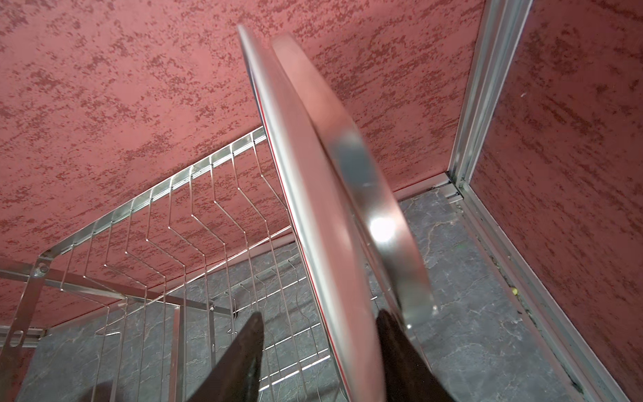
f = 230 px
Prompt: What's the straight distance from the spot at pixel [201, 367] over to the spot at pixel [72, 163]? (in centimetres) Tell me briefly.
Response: 40.4 centimeters or so.

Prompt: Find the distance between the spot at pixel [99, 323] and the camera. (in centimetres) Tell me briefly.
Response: 59.0 centimeters or so.

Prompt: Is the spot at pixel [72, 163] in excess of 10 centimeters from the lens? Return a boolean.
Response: True

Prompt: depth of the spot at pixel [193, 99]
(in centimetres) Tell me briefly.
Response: The camera is 26.3 centimeters from the spot at pixel [193, 99].

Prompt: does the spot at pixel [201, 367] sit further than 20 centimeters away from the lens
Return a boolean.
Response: True

